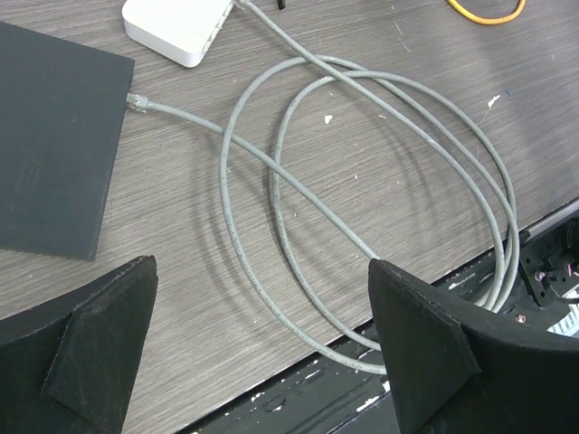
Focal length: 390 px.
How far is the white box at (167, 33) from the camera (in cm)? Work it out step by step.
Real size ≈ 7.5 cm
Endpoints: (127, 33), (217, 33)
Size in pixels = 217 - 127 = 90 px
Distance = focal length · real size / size in pixels = 390 · 7.5 / 90 = 32.5 cm
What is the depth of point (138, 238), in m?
0.30
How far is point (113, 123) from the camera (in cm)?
28.9
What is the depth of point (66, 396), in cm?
8.4
